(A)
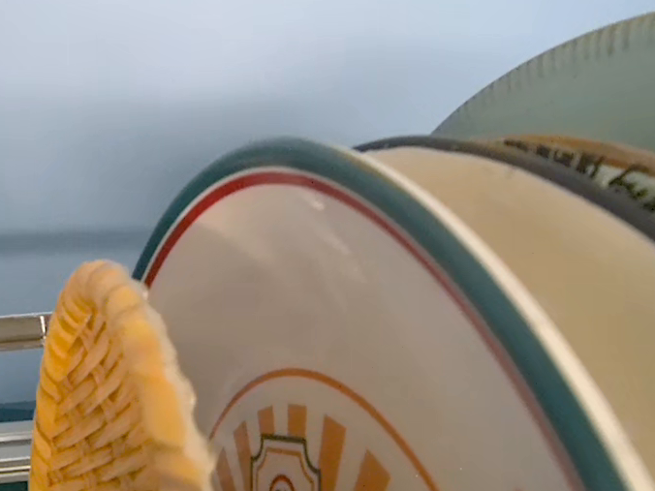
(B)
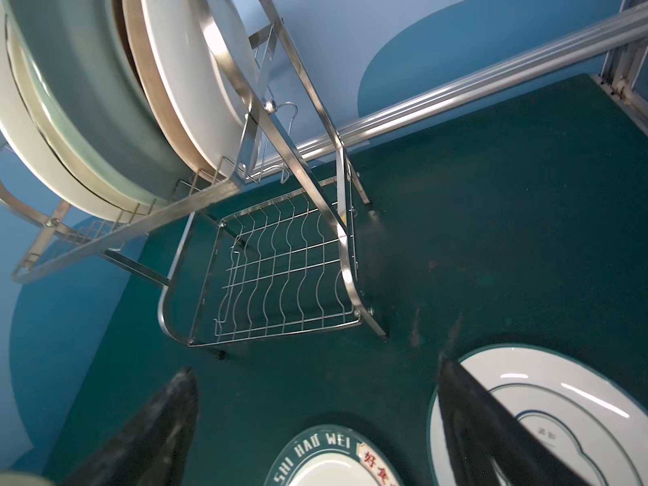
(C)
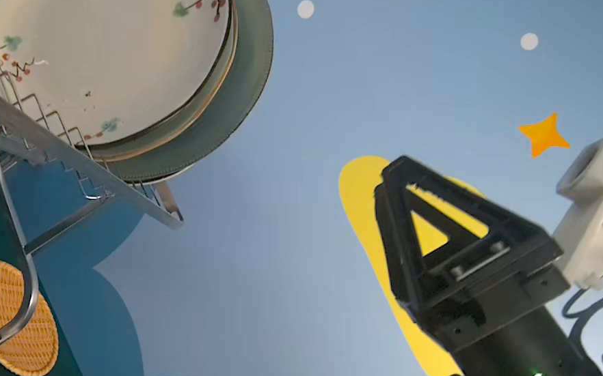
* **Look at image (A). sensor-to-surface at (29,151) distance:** 0.315m
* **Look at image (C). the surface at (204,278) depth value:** 0.761m
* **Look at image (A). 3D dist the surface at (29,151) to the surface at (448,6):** 0.221m
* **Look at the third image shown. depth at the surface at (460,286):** 0.269m
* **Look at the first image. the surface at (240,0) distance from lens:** 0.305m
